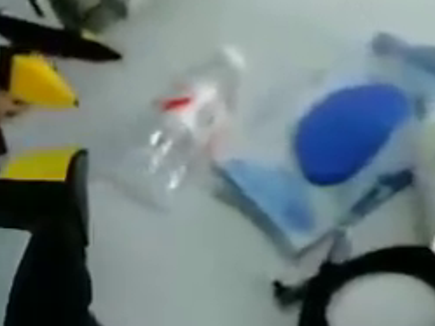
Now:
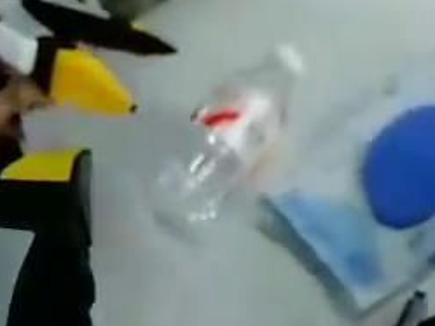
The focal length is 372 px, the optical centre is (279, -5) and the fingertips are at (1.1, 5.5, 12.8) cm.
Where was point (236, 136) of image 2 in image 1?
[189, 118]
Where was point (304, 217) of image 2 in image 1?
[249, 181]
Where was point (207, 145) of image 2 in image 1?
[164, 126]
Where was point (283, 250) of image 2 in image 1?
[233, 209]
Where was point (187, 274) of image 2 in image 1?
[155, 234]
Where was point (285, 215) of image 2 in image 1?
[233, 179]
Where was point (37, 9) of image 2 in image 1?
out of view
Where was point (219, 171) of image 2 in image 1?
[175, 148]
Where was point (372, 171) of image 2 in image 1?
[303, 142]
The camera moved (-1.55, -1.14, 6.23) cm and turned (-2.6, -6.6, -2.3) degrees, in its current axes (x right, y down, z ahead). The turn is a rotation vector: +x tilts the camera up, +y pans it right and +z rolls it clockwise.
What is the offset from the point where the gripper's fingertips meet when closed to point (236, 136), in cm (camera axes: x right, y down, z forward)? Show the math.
Match in image 1: (189, 118)
Lens distortion: significant, but it mostly cancels in the depth
Without the rotation = (189, 118) rotated by (2.6, 6.6, 2.3) degrees = (230, 94)
Disparity in y = 94 - 136 = -42 px
Pixels from centre = 94 - (-5) = 99 px
Depth = (focal length × move down - pixels from centre × move ahead) / disparity = (372 × (-1.14) - 99 × 6.23) / (-42) = (-424.08 - 616.77) / (-42) = -1040.85 / (-42) = 24.8 cm
Right of the camera ≈ -3.1 cm
Down from the camera ≈ 9.9 cm
Offset = (right, down, depth) - fingertips = (-3.1, 9.9, 24.8) - (1.1, 5.5, 12.8) = (-4.2, 4.4, 12.0) cm
Between the fingers? no
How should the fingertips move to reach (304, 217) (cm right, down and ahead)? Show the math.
Match in image 1: (249, 181)
Lens distortion: too large to triangulate
Estimated depth ≈ 20.1 cm
Right of the camera ≈ 1.6 cm
Down from the camera ≈ 13.8 cm
Offset = (right, down, depth) - fingertips = (1.6, 13.8, 20.1) - (1.1, 5.5, 12.8) = (0.5, 8.3, 7.3) cm
Between the fingers? no
